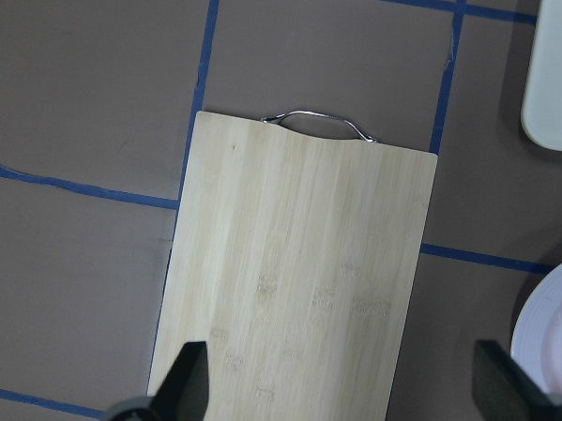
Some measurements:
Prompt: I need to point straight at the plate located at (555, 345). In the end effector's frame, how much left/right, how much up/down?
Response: The alignment correction needed for the plate located at (555, 345) in the end effector's frame is 232 mm to the right and 116 mm down.

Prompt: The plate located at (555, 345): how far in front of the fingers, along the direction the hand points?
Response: Roughly 252 mm ahead of the tips.

